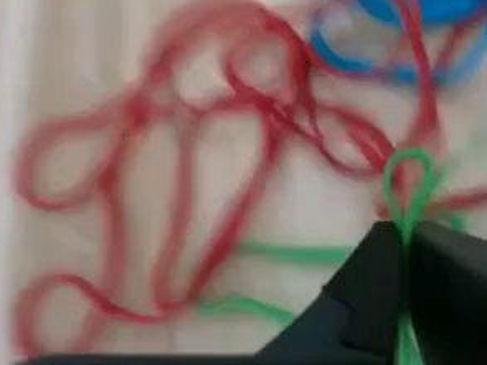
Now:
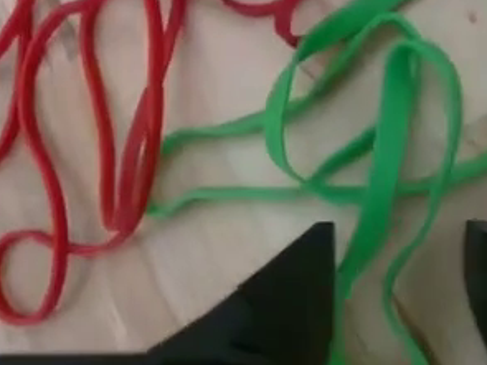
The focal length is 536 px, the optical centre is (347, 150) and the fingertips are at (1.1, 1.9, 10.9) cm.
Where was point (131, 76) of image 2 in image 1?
[222, 176]
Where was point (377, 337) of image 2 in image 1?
out of view
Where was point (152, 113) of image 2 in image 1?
[230, 223]
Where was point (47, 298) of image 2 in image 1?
[71, 345]
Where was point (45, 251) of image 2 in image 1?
[84, 302]
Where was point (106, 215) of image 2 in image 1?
[152, 294]
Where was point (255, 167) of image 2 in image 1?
[304, 297]
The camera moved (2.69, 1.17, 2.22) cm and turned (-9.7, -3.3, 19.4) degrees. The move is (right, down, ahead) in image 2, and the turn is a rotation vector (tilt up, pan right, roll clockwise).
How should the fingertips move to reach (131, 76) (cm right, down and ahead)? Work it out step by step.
Match in image 1: (222, 176)
Lens distortion: small
With the camera's turn undone = (222, 176) rotated by (9.7, 3.3, -19.4) degrees = (254, 121)
Parallax in x = 254 - 131 = 123 px
Pixels from centre = 254 - 347 = -93 px
Depth = (focal length · move right - pixels from centre · move ahead) / parallax = (536 · 2.69 - (-93) · 2.22) / 123 = (1441.84 - (-206.46)) / 123 = 1648.3 / 123 = 13.4 cm
Right of the camera = (x - centre x) · depth / focal length = (131 - 347) · 13.4 / 536 = -5.4 cm
Down from the camera = (y - centre y) · depth / focal length = (76 - 150) · 13.4 / 536 = -1.9 cm
Offset = (right, down, depth) - fingertips = (-5.4, -1.9, 13.4) - (1.1, 1.9, 10.9) = (-6.5, -3.8, 2.5) cm
If I closed now, would that point be between the fingertips? no
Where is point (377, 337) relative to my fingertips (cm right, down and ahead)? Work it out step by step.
Match in image 1: out of view, so can't triangulate
Depth ≈ 11.4 cm
Right of the camera = (x - centre x) · depth / focal length = (377 - 347) · 11.4 / 536 = 0.6 cm
Down from the camera = (y - centre y) · depth / focal length = (337 - 150) · 11.4 / 536 = 4.0 cm
Offset = (right, down, depth) - fingertips = (0.6, 4.0, 11.4) - (1.1, 1.9, 10.9) = (-0.5, 2.1, 0.5) cm
If I closed now, would that point be between the fingertips? no
